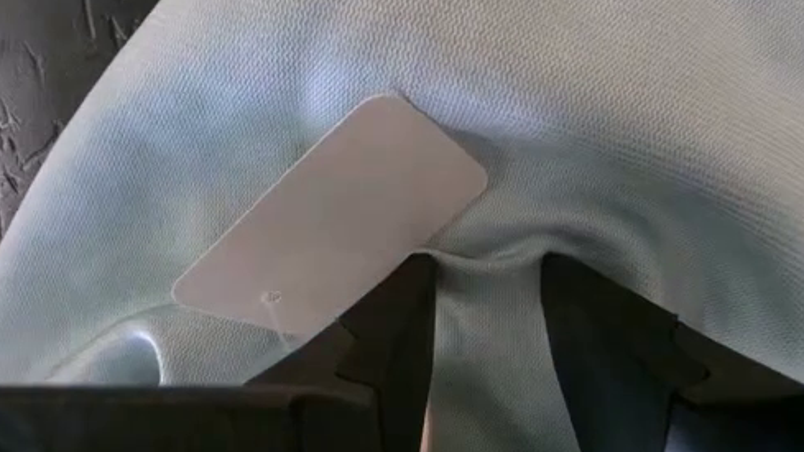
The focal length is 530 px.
For someone facing the lens head-on, which arm, left or right, could reach the cloth at pixel (674, 45) without crossing their body?
Answer:
left
To push the cloth at pixel (674, 45) aside, should the gripper travel along the left or right part of the frame?
Answer:
right
